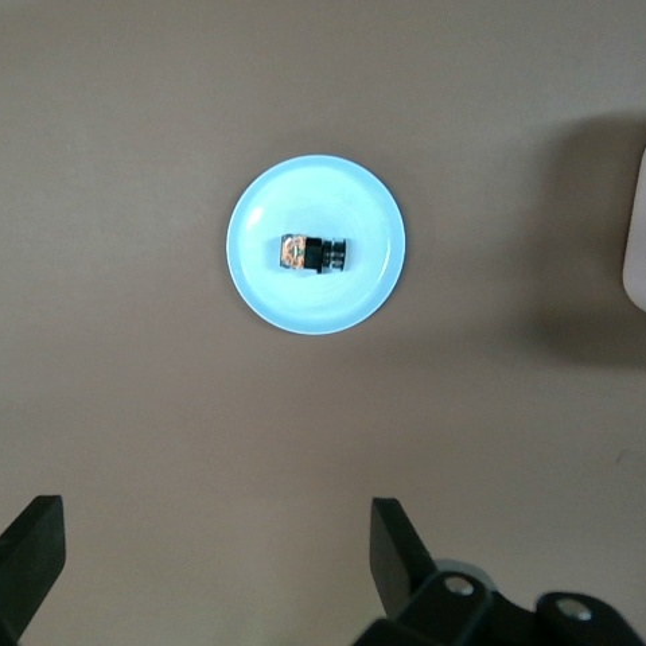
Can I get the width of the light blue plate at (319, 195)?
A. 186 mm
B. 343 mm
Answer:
A.
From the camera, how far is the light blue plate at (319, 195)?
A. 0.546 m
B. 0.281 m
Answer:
A.
